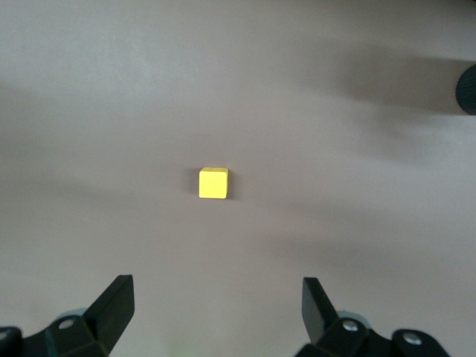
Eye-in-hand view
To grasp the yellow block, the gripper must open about 50 millimeters.
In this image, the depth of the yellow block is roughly 518 millimeters.
